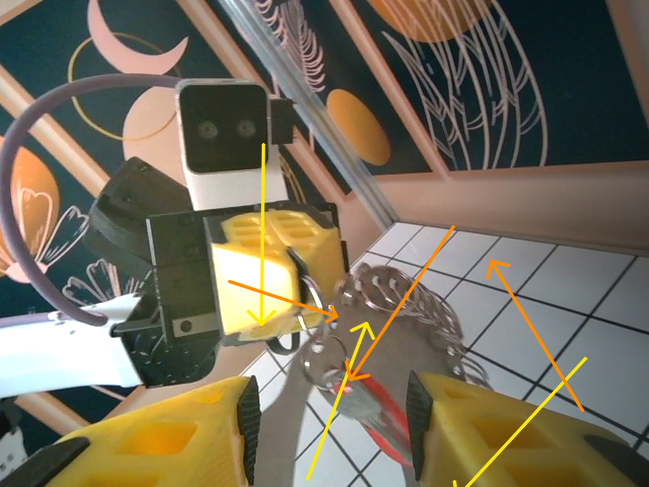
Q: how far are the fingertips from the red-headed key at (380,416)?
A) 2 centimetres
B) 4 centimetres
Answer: B
